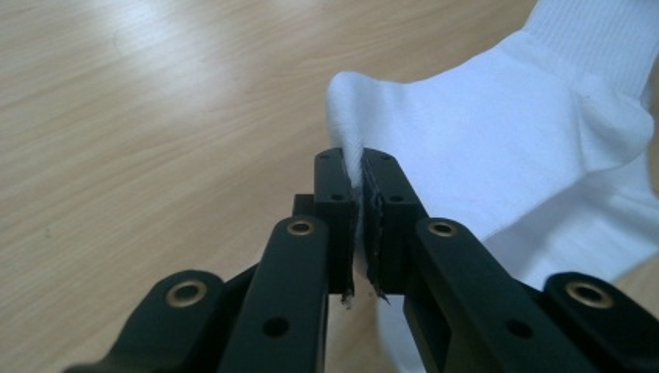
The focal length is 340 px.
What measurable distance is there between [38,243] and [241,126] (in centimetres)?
13.2

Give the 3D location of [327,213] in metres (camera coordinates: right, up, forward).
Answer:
(-0.001, -0.007, 0.083)

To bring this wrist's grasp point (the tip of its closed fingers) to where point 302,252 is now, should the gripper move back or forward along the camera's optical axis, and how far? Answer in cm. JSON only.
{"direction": "back", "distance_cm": 3.8}

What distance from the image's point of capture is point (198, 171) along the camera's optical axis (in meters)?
0.210

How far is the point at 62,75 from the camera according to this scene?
25.9cm

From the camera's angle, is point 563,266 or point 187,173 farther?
point 187,173

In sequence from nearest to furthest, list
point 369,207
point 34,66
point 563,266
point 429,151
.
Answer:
point 369,207
point 429,151
point 563,266
point 34,66

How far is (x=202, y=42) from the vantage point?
28.2 centimetres

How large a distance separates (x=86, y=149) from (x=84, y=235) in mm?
65

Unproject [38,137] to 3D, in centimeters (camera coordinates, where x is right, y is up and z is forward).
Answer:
(-19.6, 3.3, 22.5)

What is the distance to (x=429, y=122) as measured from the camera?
0.156 m

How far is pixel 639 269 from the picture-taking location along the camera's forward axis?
0.585 ft

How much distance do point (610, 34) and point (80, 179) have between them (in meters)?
0.318

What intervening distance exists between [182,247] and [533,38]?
0.733 feet

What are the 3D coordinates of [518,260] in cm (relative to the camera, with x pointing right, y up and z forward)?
(9.9, -3.9, 17.6)

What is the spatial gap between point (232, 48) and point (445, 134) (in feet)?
0.670

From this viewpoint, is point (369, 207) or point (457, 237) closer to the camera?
point (457, 237)

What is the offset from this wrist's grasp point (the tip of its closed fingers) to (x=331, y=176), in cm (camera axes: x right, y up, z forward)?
(-0.4, -0.2, -1.2)

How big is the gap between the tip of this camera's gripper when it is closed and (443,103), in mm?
81

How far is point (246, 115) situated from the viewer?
0.777ft

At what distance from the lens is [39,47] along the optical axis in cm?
27.6

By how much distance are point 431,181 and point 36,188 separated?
0.228 metres

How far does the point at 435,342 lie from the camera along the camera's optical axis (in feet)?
0.225

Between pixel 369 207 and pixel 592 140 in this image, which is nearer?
pixel 369 207

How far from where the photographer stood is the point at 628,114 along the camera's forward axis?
0.162m

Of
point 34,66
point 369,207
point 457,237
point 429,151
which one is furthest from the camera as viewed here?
point 34,66

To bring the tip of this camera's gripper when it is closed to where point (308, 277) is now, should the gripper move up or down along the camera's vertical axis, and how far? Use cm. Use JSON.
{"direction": "down", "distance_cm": 2.1}
